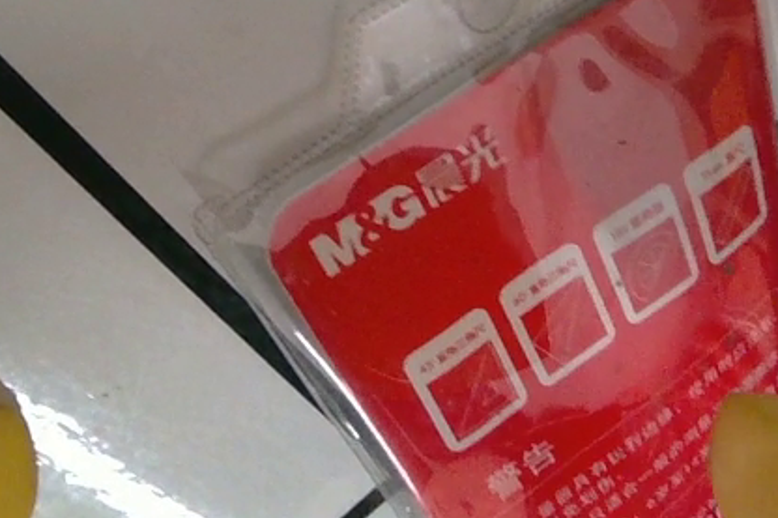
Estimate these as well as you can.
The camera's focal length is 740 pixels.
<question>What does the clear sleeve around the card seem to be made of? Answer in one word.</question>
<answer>Plastic</answer>
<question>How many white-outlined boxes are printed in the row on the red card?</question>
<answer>Four boxes.</answer>
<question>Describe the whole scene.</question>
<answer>A red M&G package in a clear sleeve is tilted across the right side of the view, with white Chinese text and outlined boxes printed on it. Behind it is a shiny pale surface crossed by dark lines. Yellow tips, likely the gripper's, show at the left and right edges.</answer>
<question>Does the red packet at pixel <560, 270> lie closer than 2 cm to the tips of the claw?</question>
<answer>no</answer>
